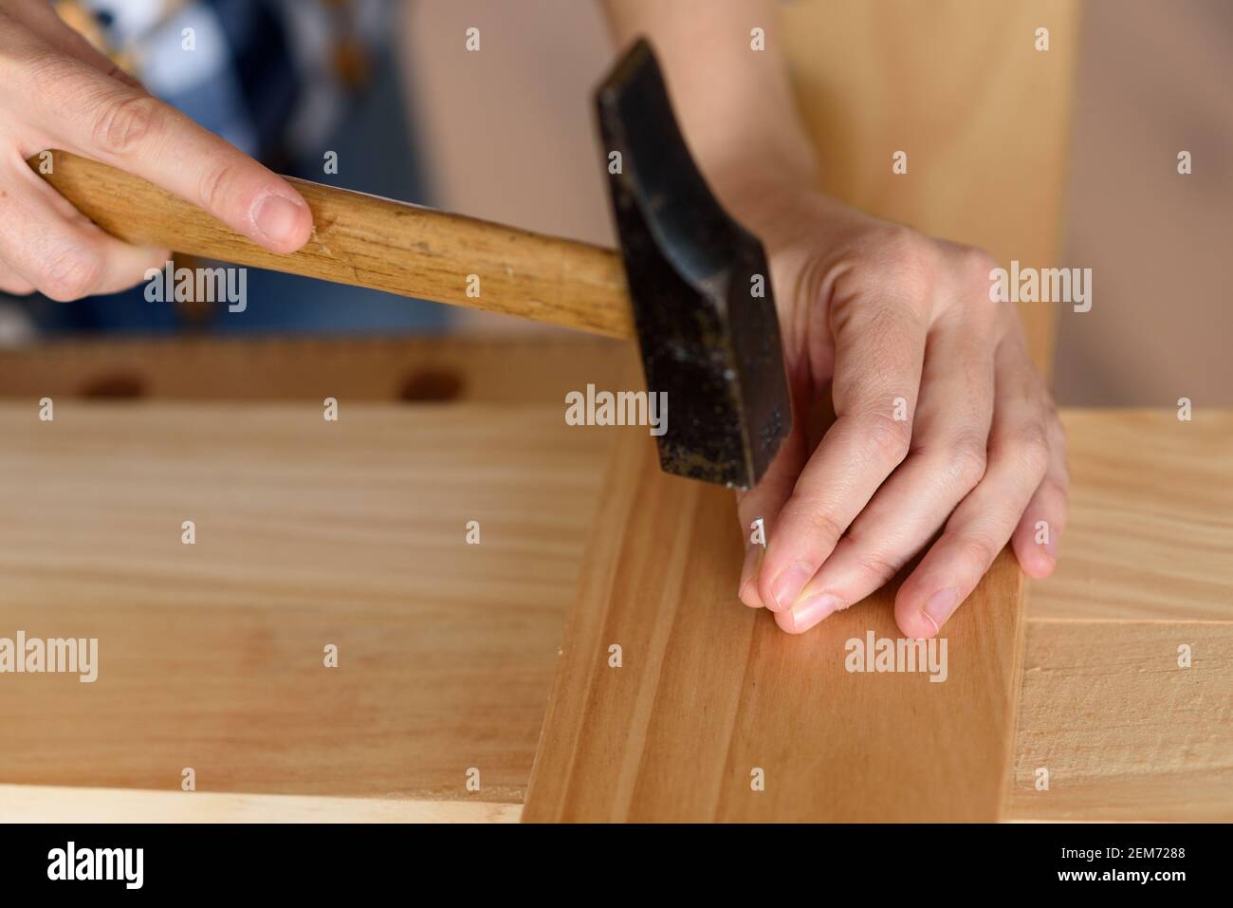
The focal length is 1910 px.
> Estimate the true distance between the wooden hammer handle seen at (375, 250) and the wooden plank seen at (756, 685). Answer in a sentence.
The distance separating the wooden hammer handle seen at (375, 250) and the wooden plank seen at (756, 685) is roughly 15.4 cm.
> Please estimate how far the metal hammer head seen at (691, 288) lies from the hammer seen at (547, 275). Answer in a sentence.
The direct distance between the metal hammer head seen at (691, 288) and the hammer seen at (547, 275) works out to 4.6 cm.
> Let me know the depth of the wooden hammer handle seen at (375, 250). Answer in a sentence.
The wooden hammer handle seen at (375, 250) appears at a camera distance of 51.2 cm.
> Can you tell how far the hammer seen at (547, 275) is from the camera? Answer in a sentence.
The scene depth at the hammer seen at (547, 275) is 49.2 cm.
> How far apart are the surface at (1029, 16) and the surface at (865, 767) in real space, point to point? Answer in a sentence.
The surface at (1029, 16) and the surface at (865, 767) sit about 33.9 cm from each other.
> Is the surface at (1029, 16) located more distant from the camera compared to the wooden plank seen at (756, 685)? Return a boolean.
True
